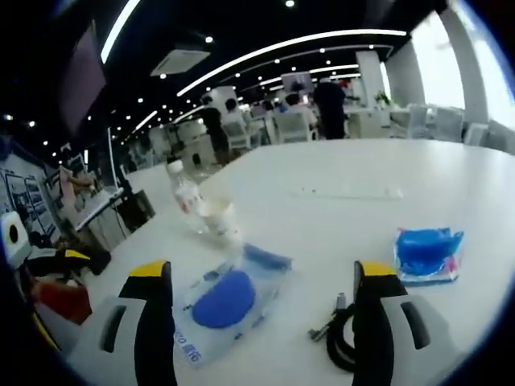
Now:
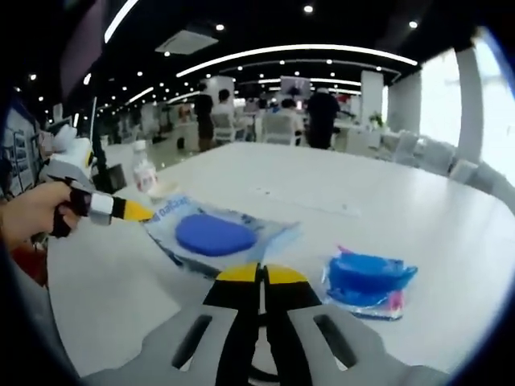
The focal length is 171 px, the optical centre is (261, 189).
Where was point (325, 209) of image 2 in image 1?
[371, 196]
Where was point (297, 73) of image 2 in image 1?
[294, 68]
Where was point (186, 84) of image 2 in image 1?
[188, 101]
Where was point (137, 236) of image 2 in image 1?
[192, 260]
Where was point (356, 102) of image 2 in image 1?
[358, 84]
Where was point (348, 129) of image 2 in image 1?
[358, 114]
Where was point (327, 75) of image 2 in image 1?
[324, 64]
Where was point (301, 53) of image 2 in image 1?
[293, 48]
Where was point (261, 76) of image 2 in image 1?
[260, 79]
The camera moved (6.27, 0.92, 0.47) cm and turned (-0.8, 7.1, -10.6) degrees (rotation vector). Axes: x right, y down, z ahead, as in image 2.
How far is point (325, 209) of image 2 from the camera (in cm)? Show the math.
Same point in image 1: (371, 196)
Lens distortion: too large to triangulate
Estimated depth ≈ 36.6 cm
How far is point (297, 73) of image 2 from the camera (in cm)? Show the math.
Same point in image 1: (294, 68)
Lens distortion: too large to triangulate
Estimated depth ≈ 487.6 cm
